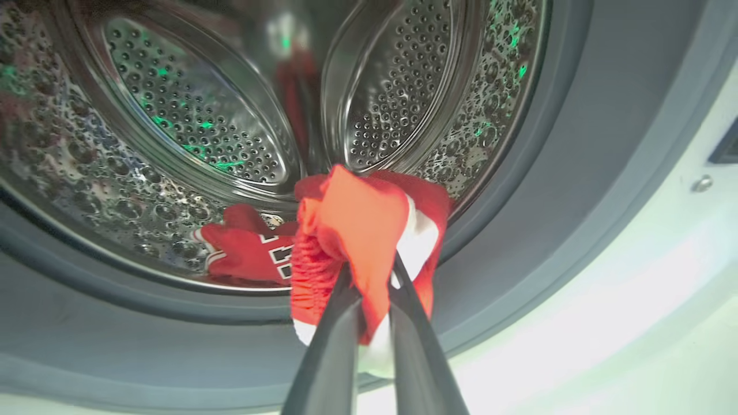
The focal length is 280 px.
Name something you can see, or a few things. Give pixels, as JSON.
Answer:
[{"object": "steel drum", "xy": [201, 126]}]

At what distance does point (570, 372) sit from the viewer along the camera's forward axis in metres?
0.160

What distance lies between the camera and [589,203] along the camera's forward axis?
0.323 ft

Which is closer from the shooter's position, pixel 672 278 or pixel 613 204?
pixel 613 204

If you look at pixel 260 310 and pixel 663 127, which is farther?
pixel 260 310

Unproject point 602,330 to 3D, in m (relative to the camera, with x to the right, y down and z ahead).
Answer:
(0.128, 0.068, 0.149)

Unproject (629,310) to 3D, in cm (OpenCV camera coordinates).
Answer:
(13.6, 5.5, 14.1)

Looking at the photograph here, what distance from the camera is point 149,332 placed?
14.7cm

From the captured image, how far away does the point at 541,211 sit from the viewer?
11.4 cm

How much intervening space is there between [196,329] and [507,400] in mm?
194

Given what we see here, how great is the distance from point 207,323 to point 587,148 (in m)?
0.206

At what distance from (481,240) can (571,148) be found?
56mm

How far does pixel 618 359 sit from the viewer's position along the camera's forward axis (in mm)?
149

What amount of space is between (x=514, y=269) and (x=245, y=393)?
0.466 feet

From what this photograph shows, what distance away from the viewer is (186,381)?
13.6 centimetres

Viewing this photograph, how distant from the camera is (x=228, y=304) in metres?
0.178

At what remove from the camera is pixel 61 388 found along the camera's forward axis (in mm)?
109

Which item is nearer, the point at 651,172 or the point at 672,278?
the point at 651,172
